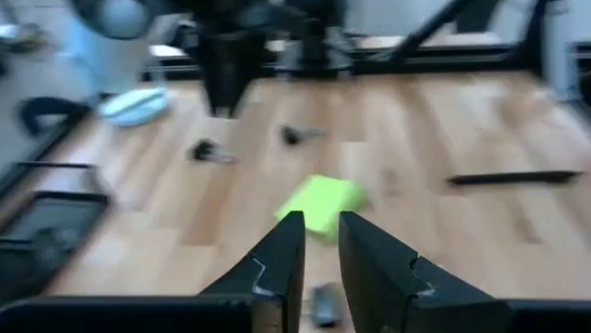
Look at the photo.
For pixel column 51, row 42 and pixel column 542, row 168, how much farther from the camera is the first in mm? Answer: 3144
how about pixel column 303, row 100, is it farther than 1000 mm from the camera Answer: nope
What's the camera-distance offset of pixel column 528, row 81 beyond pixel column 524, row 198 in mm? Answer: 195
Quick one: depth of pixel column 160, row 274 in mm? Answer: 329
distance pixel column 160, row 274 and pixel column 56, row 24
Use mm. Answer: 4463
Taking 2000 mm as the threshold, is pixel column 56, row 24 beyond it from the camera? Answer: yep
